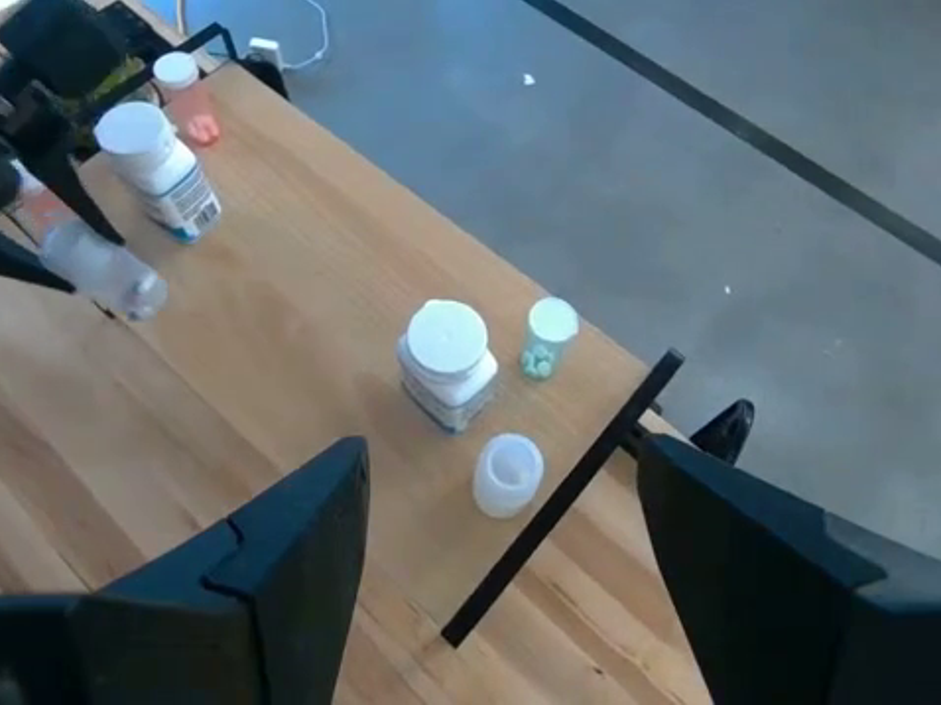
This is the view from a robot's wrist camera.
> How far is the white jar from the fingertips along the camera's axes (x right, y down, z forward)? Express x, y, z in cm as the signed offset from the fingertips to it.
(-1.4, -1.2, 19.6)
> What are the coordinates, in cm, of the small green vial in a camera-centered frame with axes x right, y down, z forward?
(5.1, -0.7, 33.8)
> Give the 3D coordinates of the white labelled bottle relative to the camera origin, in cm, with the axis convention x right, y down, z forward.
(-17.0, -11.0, 37.0)
